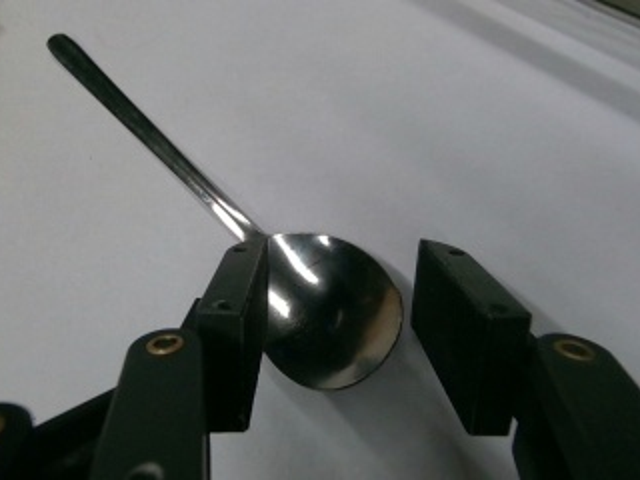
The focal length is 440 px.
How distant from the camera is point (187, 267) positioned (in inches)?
5.04

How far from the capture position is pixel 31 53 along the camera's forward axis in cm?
17.7

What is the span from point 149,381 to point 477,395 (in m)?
0.051

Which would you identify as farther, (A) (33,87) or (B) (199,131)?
(A) (33,87)

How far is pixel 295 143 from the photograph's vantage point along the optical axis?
13.9cm

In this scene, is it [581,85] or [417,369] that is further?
[581,85]

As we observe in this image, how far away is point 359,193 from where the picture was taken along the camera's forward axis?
0.129 meters

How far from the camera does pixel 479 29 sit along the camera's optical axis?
145 mm

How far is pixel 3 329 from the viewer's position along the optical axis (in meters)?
0.130

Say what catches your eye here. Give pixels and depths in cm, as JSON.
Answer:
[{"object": "metal spoon", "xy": [315, 301], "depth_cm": 9.7}]

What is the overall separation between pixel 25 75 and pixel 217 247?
12.2 centimetres

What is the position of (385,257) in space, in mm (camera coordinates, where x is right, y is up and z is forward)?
(17, -4, 114)

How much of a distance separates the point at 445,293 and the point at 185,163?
0.321 feet

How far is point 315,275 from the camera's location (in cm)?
9.9

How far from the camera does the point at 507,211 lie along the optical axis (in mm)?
120

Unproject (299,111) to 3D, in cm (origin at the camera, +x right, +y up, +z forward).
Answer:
(-0.7, 4.3, 14.4)

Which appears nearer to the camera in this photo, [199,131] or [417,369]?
[417,369]

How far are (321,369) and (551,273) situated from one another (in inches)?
2.52
